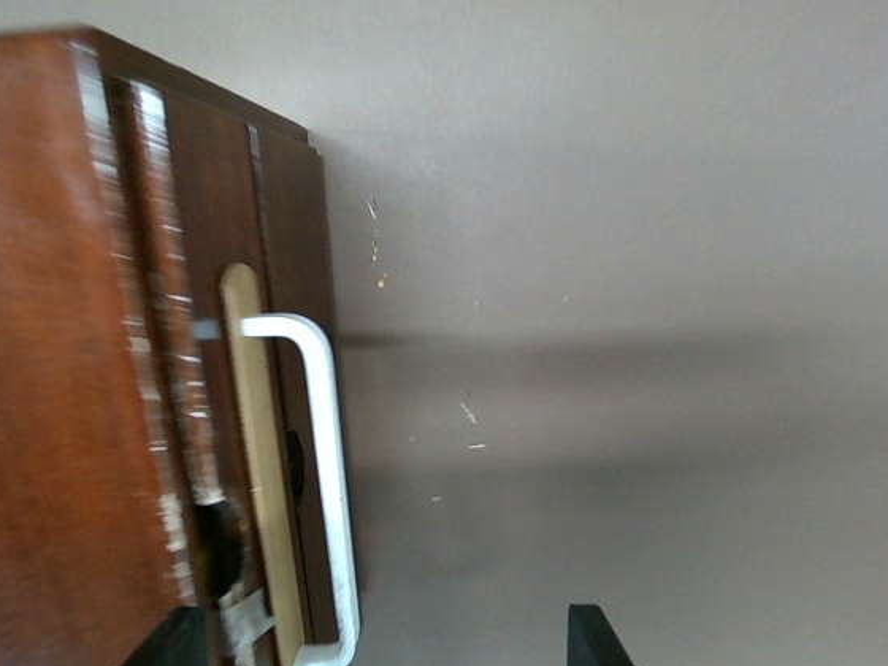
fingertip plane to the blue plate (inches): no blue plate in this image
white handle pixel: (325, 492)
